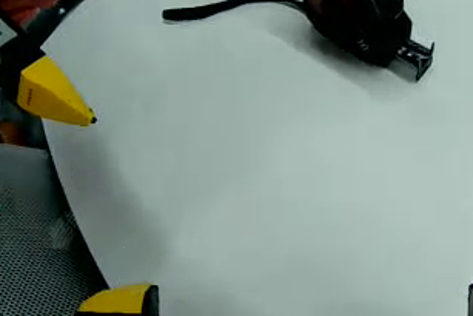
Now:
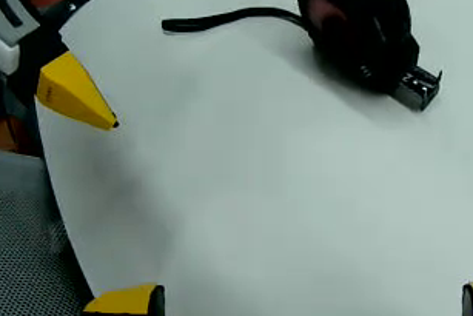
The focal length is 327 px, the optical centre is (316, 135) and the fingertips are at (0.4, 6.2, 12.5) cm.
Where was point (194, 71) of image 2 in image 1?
[193, 59]
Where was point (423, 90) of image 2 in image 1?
[417, 61]
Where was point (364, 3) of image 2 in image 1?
out of view
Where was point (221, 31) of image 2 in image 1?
[220, 18]
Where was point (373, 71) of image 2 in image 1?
[370, 45]
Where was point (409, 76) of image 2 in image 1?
[403, 49]
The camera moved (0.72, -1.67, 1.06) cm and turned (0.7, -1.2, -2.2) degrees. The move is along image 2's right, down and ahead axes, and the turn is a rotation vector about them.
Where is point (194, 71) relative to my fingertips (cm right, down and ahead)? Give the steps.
Match in image 1: (193, 59)
Lens distortion: too large to triangulate
Depth ≈ 28.5 cm
Right of the camera ≈ -11.3 cm
Down from the camera ≈ -5.9 cm
From the fingertips = (right, down, depth) - fingertips = (-11.3, -5.9, 28.5) - (0.4, 6.2, 12.5) = (-11.7, -12.1, 16.0) cm
Is that point where the fingertips would close? no
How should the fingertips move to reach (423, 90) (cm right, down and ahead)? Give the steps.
Match in image 1: (417, 61)
Lens distortion: too large to triangulate
Depth ≈ 21.9 cm
Right of the camera ≈ 7.5 cm
Down from the camera ≈ -3.2 cm
From the fingertips = (right, down, depth) - fingertips = (7.5, -3.2, 21.9) - (0.4, 6.2, 12.5) = (7.1, -9.4, 9.4) cm
Is that point where the fingertips would close? no
